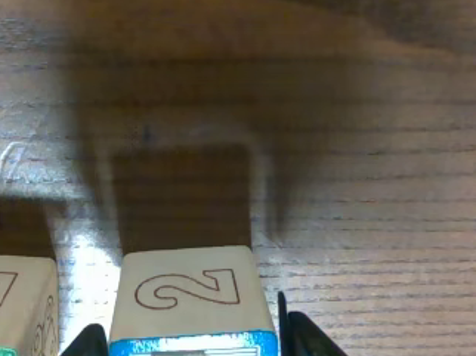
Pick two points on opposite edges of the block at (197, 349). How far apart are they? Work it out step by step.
True span: about 2.9 cm
Opposite edges: (110, 351), (277, 348)
Span in pixels = sqrt((277 - 110)^2 + (351 - 348)^2) = 167 px
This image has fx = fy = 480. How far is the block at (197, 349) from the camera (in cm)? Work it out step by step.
Distance = focal length * true span / span in pixels = 480 * 2.9 / 167 = 8.3 cm
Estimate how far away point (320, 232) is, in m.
0.11
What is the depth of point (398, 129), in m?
0.10
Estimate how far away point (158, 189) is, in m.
0.10
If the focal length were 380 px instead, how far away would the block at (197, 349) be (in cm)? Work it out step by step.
Distance = focal length * true span / span in pixels = 380 * 2.9 / 167 = 6.6 cm
